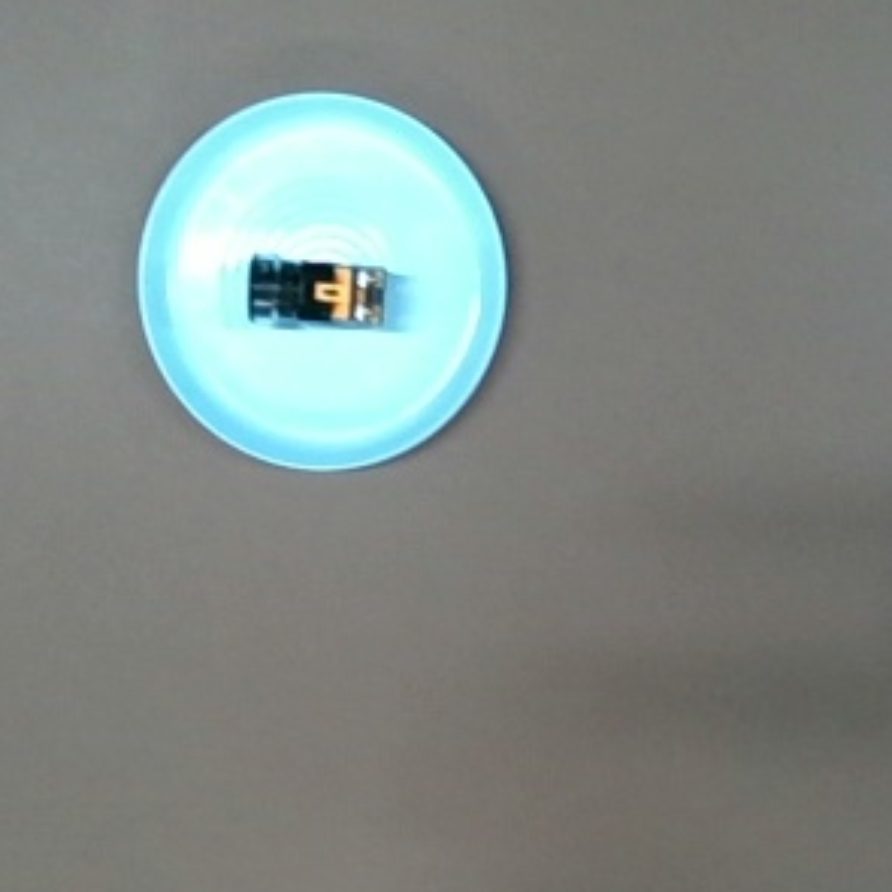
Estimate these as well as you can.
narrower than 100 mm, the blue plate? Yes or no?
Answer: No.
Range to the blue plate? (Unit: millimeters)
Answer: 606 mm from the camera.
